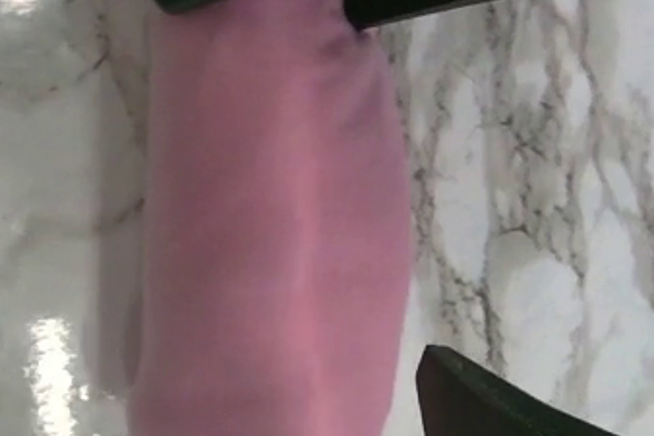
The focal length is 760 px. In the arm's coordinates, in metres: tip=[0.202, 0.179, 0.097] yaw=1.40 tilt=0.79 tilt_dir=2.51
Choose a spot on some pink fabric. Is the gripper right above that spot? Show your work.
Pink fabric: at (277, 252)
Going straight down, the gripper lands at: (89, 284)
Gap right in the image: about 0.031 m
Gap up in the image: about 0.016 m
Image right, in the arm's axes = (cos(yaw), sin(yaw)) = (cos(1.40), sin(1.40)) = (0.170, 0.985)
Image up, in the arm's axes = (-sin(yaw), cos(yaw)) = (-0.985, 0.170)
Move = gap right * image right + gap up * image up = 0.031 * (0.170, 0.985) + 0.016 * (-0.985, 0.170) = (-0.010, 0.033) m
Goal = tip + move = (0.202, 0.179) + (-0.010, 0.033) = (0.192, 0.212) m
Distance to move = sqrt((-0.010)^2 + 0.033^2) = 0.034 m
Lined up (within 0.02 m)? 0.034 >= 0.02, so no
